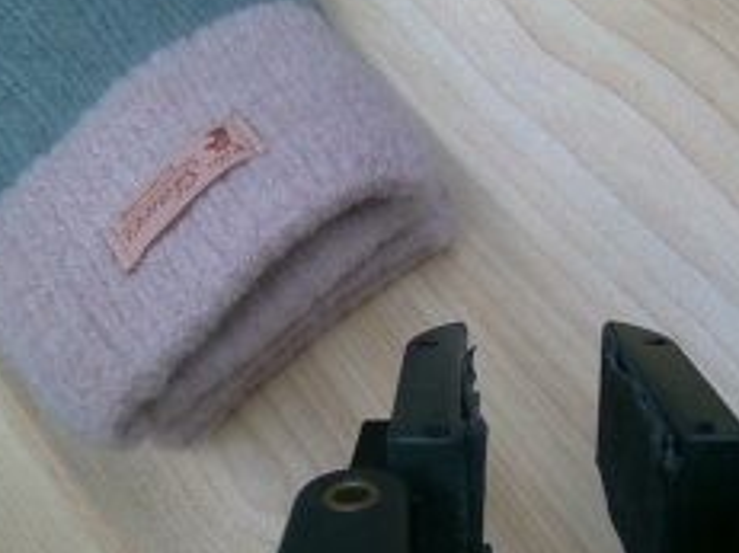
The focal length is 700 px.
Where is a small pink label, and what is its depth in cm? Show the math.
Pixel: (228, 145)
Opposite edges: (112, 249), (248, 129)
Size in the image = √((248 − 112)² + (249 − 129)²) = 181 px
Physical size ≈ 3.2 cm
Depth = focal length × physical size / size in the image = 700 × 3.2 / 181 = 12.4 cm
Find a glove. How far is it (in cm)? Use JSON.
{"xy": [107, 116], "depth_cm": 13.1}
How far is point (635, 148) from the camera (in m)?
0.161
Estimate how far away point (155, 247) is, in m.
0.120
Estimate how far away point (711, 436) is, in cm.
7.3
